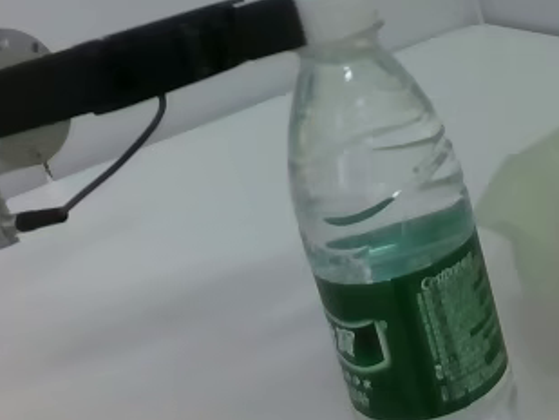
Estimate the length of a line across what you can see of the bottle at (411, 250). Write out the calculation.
True span ≈ 5.7 cm
Endpoints: (313, 275), (476, 234)
Apparent span = √((476 − 313)² + (275 − 234)²) = 168 px
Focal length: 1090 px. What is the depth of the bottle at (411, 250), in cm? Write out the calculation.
Distance = focal length × true span / apparent span = 1090 × 5.7 / 168 = 37.0 cm
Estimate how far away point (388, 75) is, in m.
0.362
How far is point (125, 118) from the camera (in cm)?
91.0
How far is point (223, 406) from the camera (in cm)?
47.7
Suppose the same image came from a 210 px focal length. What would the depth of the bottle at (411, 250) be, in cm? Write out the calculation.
Distance = focal length × true span / apparent span = 210 × 5.7 / 168 = 7.1 cm
